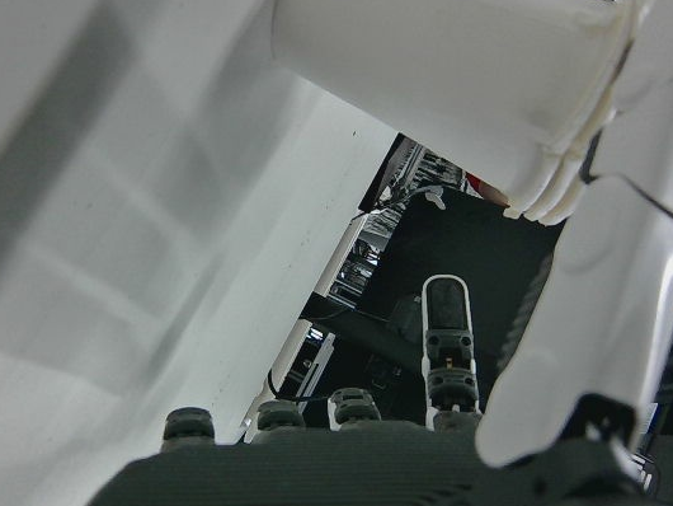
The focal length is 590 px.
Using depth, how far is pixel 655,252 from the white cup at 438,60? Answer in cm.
About 12.9 cm apart.

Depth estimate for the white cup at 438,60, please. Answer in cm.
Roughly 19.4 cm from the viewpoint.

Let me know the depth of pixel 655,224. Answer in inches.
The depth is 3.2 in.

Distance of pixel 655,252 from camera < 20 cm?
yes

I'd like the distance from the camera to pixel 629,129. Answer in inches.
I'd estimate 3.5 in.

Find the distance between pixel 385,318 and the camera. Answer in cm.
I'd estimate 76.4 cm.

